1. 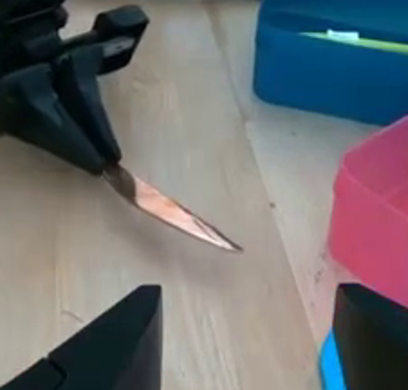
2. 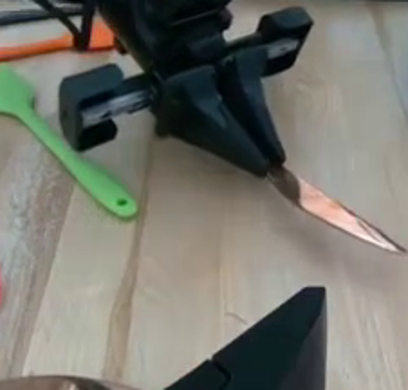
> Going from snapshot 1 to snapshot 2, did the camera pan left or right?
Left.
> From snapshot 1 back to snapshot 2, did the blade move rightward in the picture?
Yes.
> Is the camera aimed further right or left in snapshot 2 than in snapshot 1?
Left.
